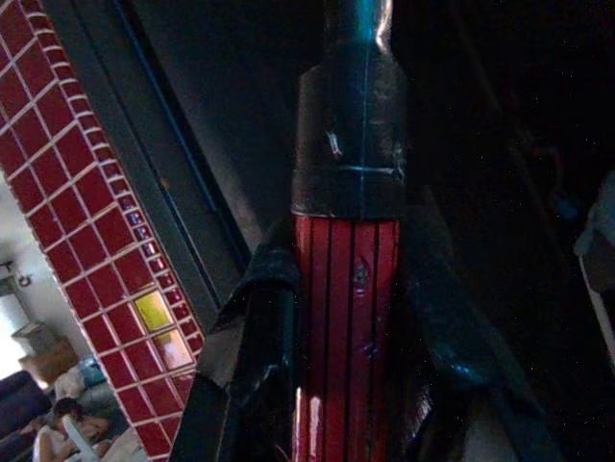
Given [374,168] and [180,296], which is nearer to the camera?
[374,168]

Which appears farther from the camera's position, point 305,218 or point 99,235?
point 99,235

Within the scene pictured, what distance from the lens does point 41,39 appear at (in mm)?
456

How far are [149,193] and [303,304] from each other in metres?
0.446

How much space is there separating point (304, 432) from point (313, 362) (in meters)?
0.018

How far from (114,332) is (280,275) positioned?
0.492 meters

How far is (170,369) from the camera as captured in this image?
461 millimetres

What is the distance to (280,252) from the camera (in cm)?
7.6

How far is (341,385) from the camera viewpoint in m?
0.075

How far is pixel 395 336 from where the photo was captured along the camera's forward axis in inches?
2.81

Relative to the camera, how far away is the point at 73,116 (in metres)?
0.456

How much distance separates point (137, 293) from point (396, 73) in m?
0.462

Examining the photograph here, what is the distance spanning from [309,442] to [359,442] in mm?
11

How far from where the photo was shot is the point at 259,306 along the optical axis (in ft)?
0.214

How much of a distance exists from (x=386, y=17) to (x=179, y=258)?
1.426ft

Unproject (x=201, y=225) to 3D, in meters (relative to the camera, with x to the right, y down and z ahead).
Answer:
(-0.142, -0.004, 0.507)

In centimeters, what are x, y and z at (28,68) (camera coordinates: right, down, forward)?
(-33.4, -18.8, 46.2)

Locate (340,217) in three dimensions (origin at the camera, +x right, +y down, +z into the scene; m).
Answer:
(0.005, -0.002, 0.068)

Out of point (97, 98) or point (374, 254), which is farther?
point (97, 98)

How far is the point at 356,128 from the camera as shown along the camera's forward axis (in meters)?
0.066

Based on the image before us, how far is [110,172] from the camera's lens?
0.457 m
